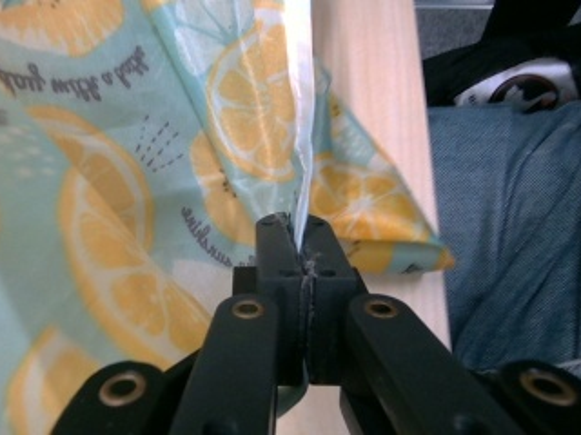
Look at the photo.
how far apart the surface at <472, 238> and the bag near <98, 182>
Measure in centimeters. Use a full sentence. The segment joining the surface at <472, 238> and the bag near <98, 182> has a length of 19.9 centimeters.
Assess if the surface at <472, 238> is at a larger distance from the camera than the bag near <98, 182>. (Y/N) Y.
Depth reading at the surface at <284, 189>? Measure in centimeters. Use a full sentence. The camera is separated from the surface at <284, 189> by 14.2 centimeters.
Which of the surface at <458, 211> and the surface at <563, 66> is at the front, depth-wise? Use a full sentence. Between the surface at <458, 211> and the surface at <563, 66>, the one that comes first in depth is the surface at <458, 211>.
depth check: the surface at <463, 251> beyond the surface at <173, 115>? (Y/N) Y.
What's the camera depth reading for the surface at <275, 229>? Measure in centimeters. Use a full sentence. The surface at <275, 229> sits 10.8 centimeters from the camera.
